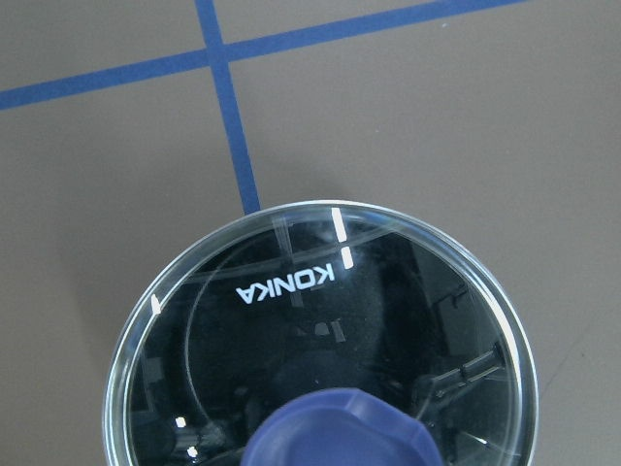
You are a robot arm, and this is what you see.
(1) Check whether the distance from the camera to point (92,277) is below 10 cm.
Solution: No
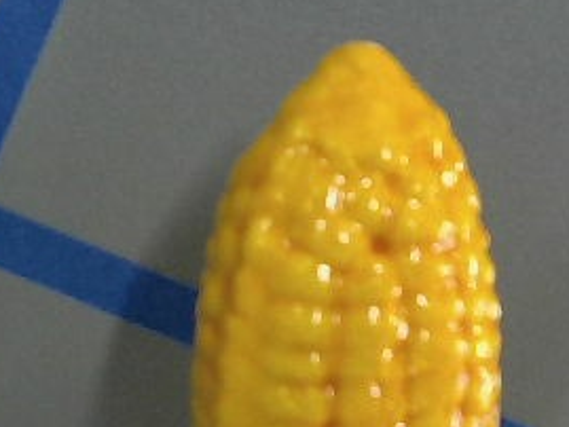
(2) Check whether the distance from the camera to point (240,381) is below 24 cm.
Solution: Yes
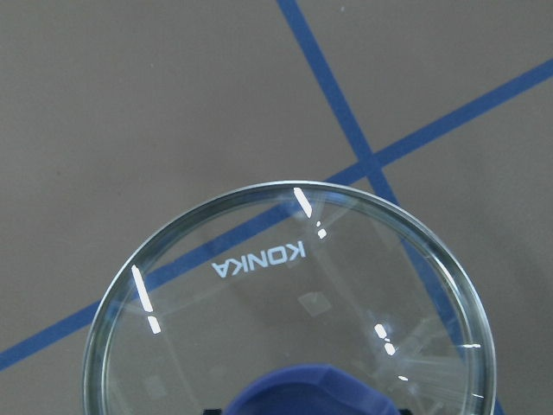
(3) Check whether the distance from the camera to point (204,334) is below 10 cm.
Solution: No
